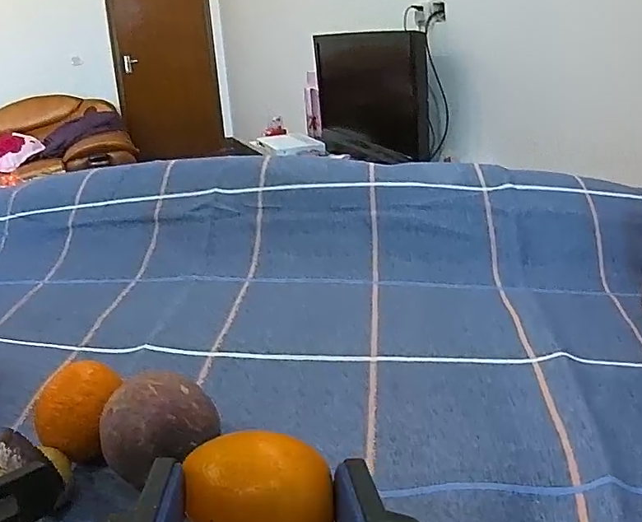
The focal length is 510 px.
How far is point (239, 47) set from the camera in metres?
3.692

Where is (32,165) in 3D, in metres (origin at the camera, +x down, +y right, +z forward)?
(-0.684, -1.818, 2.849)

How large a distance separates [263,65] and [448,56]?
6.539 ft

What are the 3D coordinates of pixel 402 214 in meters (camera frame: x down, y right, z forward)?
(-0.036, 0.062, 0.377)

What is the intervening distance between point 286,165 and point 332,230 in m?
0.074

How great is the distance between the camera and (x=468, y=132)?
155.8 centimetres

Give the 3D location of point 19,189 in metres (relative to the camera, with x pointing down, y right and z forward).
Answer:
(-0.084, -0.305, 0.453)

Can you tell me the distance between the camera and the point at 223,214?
1.305ft

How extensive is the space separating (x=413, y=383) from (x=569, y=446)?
0.277 ft

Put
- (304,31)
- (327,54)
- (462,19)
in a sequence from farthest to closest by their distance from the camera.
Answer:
(304,31), (327,54), (462,19)

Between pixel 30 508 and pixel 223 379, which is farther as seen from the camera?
pixel 223 379

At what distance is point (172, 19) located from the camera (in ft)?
12.688

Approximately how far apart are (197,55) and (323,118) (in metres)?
2.487

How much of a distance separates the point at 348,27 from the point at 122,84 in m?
2.541

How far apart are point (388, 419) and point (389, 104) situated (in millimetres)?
1594

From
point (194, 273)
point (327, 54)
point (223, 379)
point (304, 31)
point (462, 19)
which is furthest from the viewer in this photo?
point (304, 31)

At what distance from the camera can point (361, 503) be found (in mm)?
93

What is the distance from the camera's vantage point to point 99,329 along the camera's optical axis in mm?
300

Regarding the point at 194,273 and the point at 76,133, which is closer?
the point at 194,273

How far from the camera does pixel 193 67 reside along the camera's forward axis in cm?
409.5

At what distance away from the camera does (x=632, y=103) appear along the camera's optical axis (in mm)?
956

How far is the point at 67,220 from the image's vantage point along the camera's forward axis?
1.380 ft

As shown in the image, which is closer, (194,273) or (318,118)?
(194,273)
